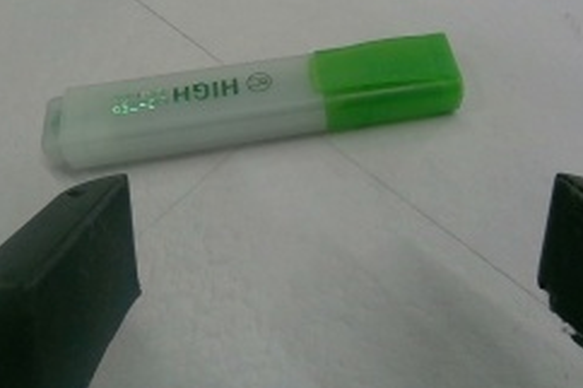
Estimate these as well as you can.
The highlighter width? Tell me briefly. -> About 2.4 centimetres, judging by the image.
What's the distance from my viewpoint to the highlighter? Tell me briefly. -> About 14.9 centimetres.
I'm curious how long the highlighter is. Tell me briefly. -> Somewhere around 12.0 centimetres.
